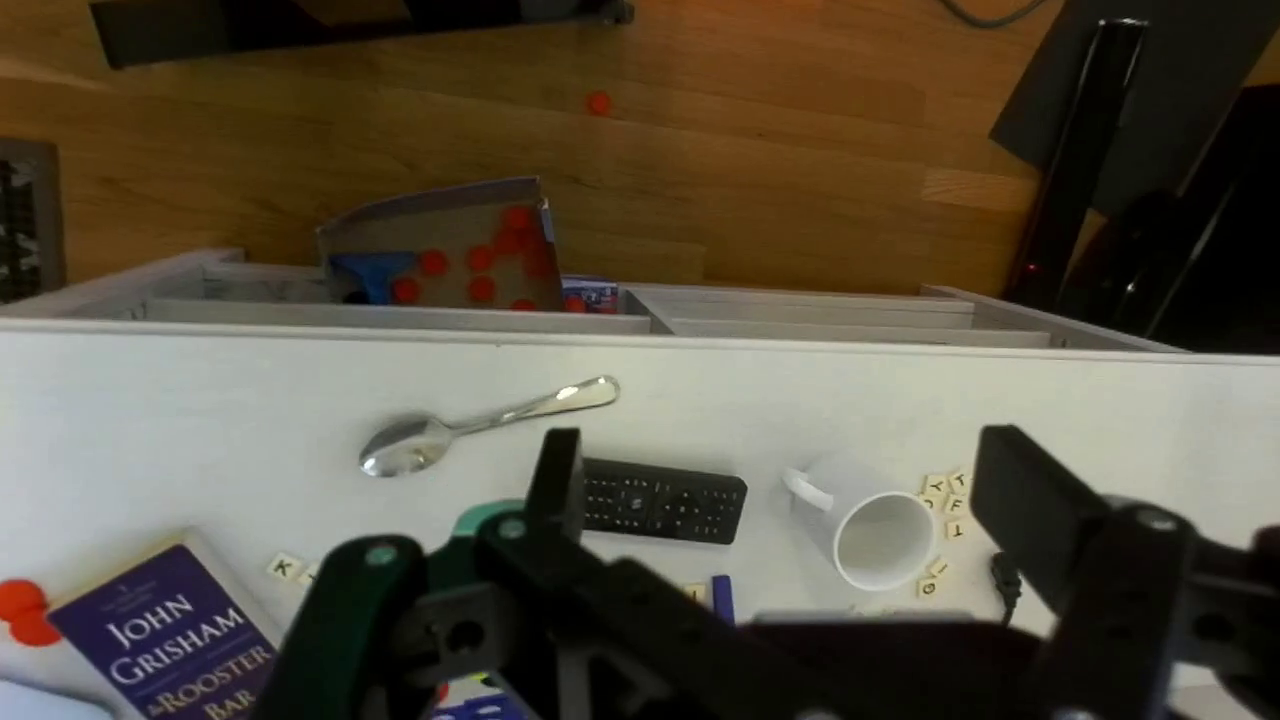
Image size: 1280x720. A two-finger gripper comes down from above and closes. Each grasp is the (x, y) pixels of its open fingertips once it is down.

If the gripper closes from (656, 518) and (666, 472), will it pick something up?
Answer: No

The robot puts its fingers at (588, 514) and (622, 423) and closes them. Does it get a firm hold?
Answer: No

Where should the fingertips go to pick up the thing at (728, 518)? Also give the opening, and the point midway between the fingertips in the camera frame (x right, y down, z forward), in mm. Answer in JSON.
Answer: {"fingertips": [[659, 540], [668, 449]], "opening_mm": 80, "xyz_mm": [15, 105, 590]}

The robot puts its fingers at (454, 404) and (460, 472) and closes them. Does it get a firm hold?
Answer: No

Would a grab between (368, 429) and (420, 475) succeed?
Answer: Yes

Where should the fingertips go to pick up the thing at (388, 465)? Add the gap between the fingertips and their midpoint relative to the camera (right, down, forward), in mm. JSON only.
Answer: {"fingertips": [[407, 405], [413, 476]], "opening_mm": 56, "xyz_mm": [-172, 56, 538]}

